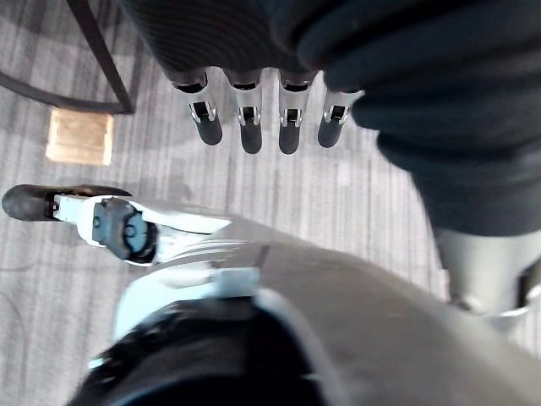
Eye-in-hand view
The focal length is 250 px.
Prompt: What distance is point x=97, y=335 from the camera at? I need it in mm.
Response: 519 millimetres

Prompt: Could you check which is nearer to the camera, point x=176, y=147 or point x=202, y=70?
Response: Point x=202, y=70

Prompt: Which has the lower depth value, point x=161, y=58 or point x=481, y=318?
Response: Point x=161, y=58

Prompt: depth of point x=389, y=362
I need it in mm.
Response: 80 millimetres

